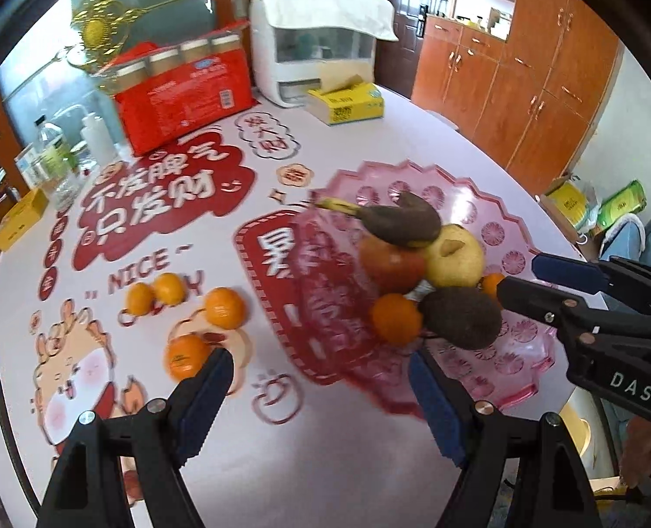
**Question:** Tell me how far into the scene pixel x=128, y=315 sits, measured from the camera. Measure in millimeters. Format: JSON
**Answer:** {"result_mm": 235}

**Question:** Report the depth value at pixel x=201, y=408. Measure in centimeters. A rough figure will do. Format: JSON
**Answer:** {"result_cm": 7}

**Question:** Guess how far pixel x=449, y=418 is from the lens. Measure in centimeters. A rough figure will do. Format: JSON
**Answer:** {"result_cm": 7}

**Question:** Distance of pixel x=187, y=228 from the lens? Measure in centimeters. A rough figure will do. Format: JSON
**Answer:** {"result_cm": 31}

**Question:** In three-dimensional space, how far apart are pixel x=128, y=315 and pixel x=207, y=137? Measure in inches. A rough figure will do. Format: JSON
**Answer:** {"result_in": 15}

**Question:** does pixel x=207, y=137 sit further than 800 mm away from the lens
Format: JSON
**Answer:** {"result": false}

